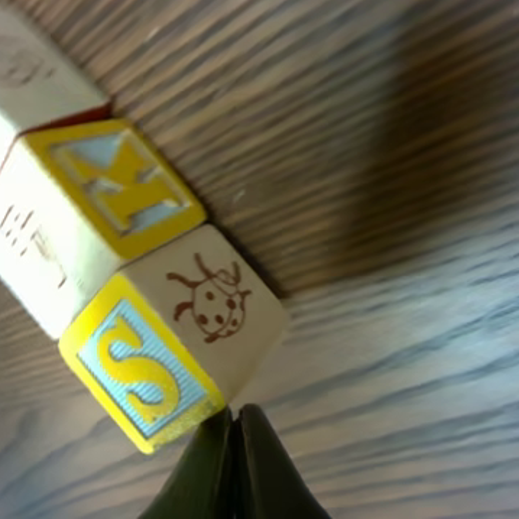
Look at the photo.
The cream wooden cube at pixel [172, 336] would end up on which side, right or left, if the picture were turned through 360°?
Left

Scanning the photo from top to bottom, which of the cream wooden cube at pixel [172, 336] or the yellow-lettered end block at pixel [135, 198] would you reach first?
The yellow-lettered end block

